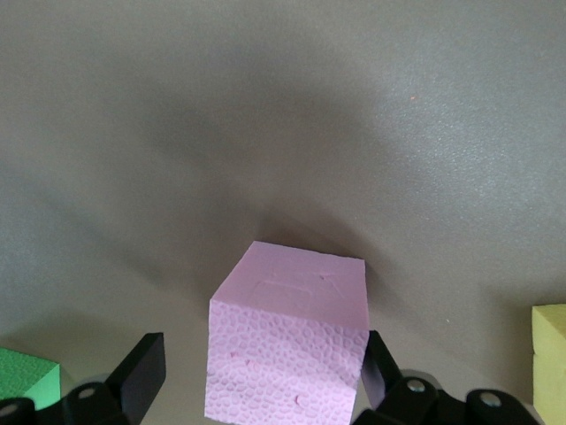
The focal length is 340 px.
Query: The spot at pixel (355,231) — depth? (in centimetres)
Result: About 17.3 centimetres.
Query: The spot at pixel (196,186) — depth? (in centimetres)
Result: About 18.1 centimetres.
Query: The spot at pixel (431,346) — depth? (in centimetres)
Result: About 18.4 centimetres.
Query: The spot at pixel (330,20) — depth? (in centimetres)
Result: About 14.8 centimetres.
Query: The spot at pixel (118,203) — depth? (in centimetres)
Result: About 19.2 centimetres.
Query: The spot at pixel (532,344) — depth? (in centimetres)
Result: About 17.3 centimetres.
